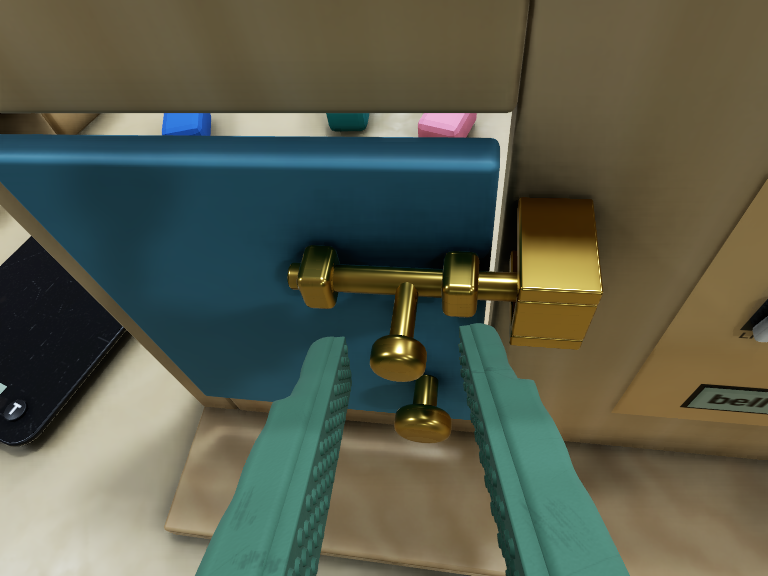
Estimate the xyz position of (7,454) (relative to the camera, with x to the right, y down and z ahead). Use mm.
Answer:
(-301, 133, 425)

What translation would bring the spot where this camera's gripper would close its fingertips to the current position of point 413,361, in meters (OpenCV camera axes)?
(0.003, 0.001, -0.005)

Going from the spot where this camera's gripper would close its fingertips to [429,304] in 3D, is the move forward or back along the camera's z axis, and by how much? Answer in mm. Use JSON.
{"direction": "forward", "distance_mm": 46}

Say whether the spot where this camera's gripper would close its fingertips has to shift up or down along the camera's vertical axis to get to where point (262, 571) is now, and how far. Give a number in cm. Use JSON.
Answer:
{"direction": "down", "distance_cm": 2.2}

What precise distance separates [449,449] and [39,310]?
0.39m

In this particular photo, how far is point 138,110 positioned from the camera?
171mm

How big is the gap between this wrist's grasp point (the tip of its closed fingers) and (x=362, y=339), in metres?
0.08

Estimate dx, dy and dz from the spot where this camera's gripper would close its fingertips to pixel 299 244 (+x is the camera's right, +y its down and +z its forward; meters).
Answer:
(-0.037, -0.037, 0.025)

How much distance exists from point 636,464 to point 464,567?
0.13 m

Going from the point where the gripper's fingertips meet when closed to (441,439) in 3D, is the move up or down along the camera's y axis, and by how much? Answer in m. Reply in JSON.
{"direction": "down", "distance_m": 0.052}

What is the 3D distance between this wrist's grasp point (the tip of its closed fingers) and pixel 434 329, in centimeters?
6.5

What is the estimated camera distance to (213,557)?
0.08m

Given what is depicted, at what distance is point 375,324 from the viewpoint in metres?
0.23

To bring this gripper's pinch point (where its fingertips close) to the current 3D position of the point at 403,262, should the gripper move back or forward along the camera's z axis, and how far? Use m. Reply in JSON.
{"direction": "forward", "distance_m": 0.025}

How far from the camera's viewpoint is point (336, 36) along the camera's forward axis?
0.14 metres

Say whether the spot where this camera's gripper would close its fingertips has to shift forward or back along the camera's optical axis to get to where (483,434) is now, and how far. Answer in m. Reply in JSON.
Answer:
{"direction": "back", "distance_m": 0.052}

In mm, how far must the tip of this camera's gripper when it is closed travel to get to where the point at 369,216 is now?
46

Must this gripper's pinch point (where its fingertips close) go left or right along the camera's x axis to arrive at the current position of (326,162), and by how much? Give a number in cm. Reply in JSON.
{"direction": "left", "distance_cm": 2.3}

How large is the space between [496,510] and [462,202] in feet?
0.30

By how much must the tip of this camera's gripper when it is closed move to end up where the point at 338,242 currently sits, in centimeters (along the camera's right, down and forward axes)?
(-2.2, -3.7, 2.1)
